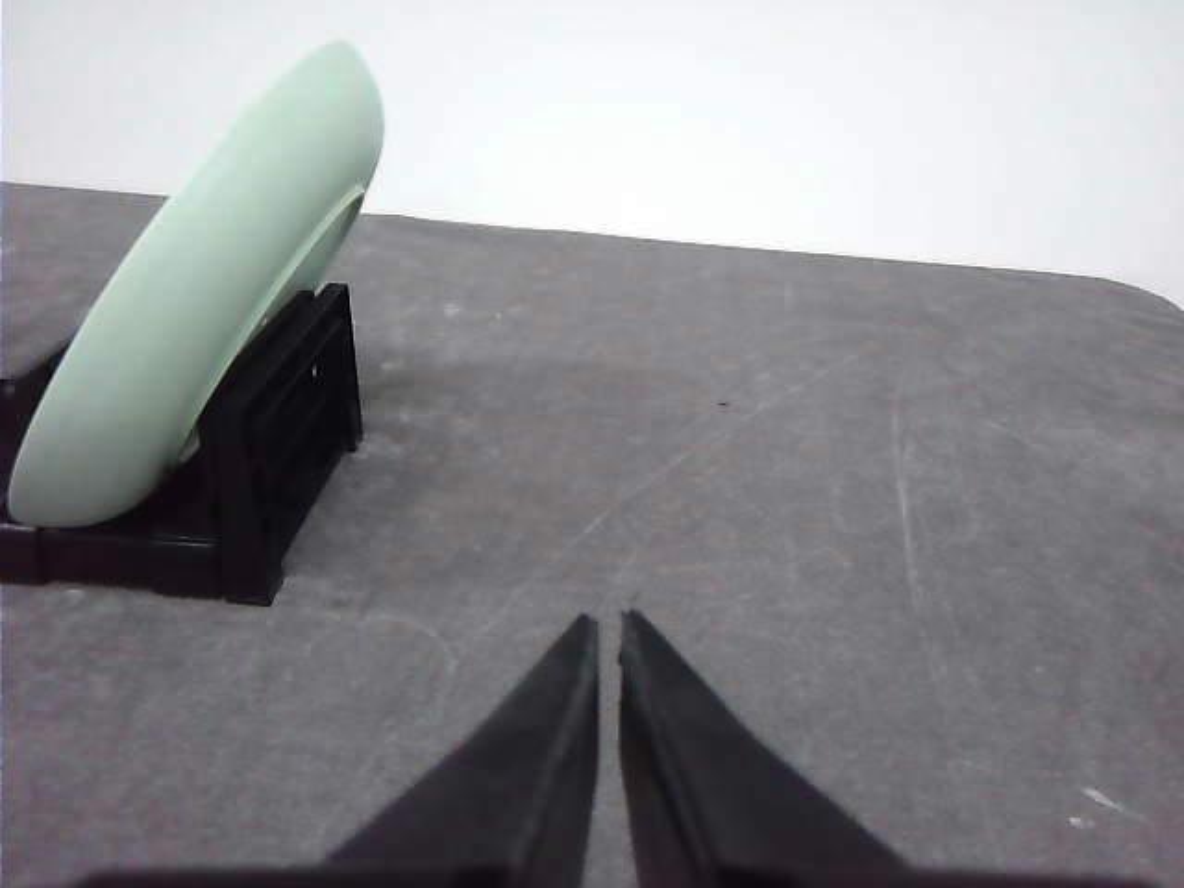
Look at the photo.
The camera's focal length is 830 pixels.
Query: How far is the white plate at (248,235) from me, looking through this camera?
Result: 22.7 centimetres
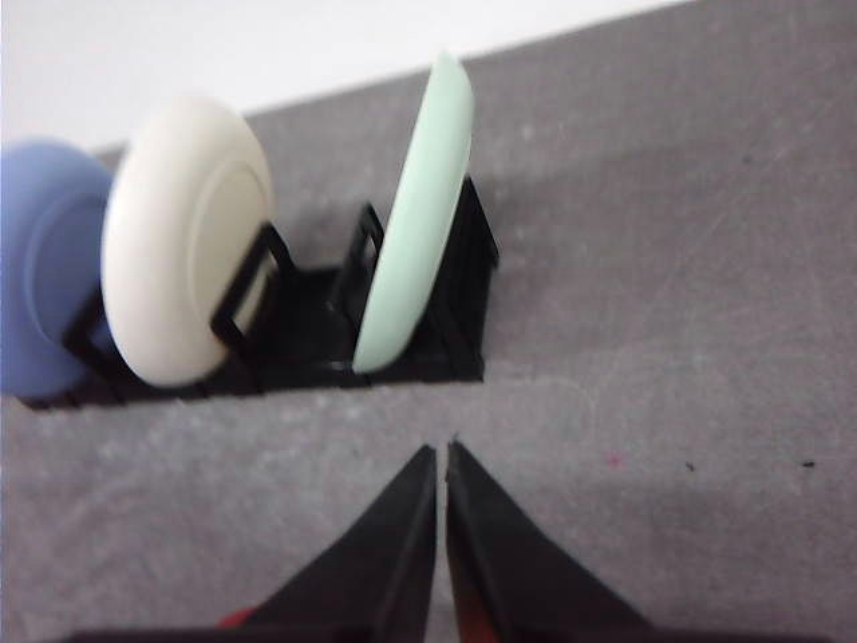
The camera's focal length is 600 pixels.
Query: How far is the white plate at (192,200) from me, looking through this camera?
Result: 35.3 centimetres
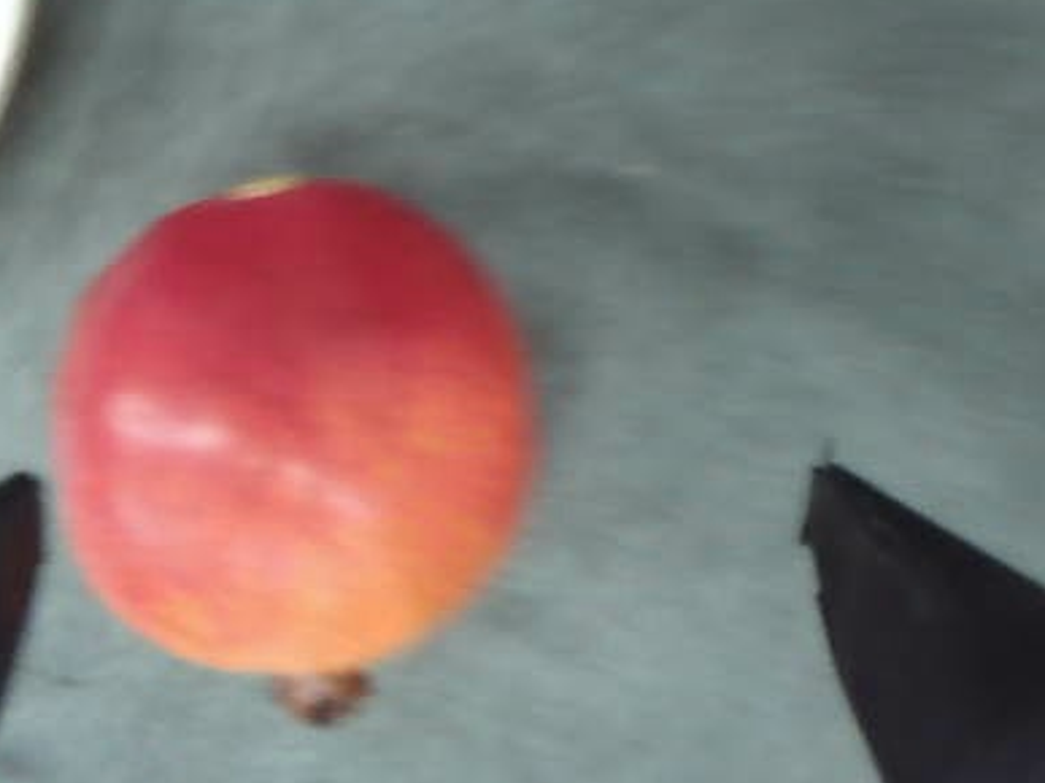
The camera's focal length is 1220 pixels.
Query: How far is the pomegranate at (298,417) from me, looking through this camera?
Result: 16.7 centimetres
